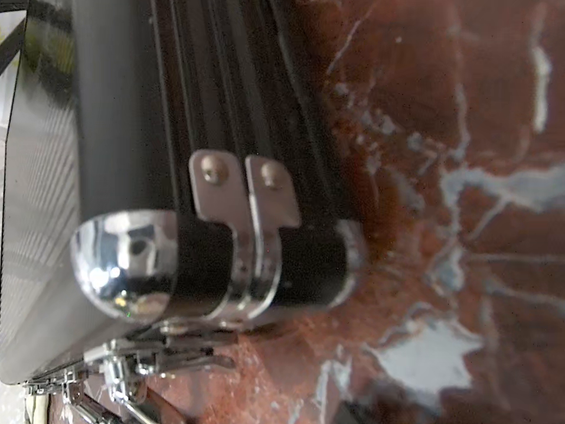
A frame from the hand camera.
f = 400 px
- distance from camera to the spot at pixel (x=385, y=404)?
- 10.3 centimetres
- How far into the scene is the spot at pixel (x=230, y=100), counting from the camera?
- 8.6 centimetres
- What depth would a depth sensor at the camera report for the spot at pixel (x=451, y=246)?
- 9.4 centimetres
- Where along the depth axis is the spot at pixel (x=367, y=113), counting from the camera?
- 10.9 centimetres
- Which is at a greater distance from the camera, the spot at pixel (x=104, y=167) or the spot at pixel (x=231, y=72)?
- The spot at pixel (x=231, y=72)
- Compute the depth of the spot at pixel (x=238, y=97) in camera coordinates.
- 8.8 centimetres
